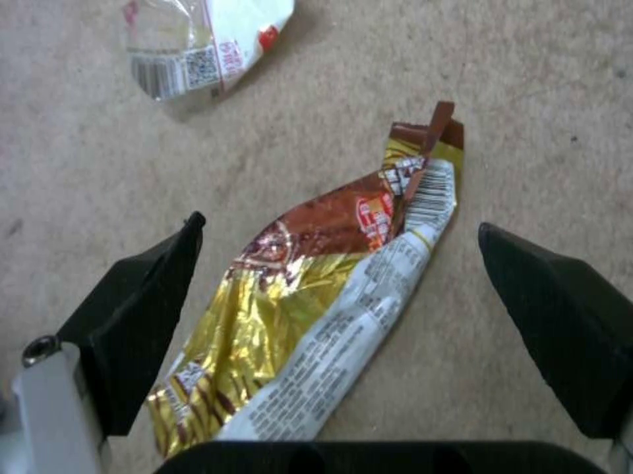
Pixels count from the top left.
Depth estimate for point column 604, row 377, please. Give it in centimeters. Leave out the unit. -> 7.1
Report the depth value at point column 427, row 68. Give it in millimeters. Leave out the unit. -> 198
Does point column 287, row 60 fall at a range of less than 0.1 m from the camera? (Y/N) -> N
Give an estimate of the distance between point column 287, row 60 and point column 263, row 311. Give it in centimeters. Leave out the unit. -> 13.5
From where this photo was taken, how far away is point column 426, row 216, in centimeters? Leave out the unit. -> 15.7
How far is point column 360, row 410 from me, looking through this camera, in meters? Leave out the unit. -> 0.153
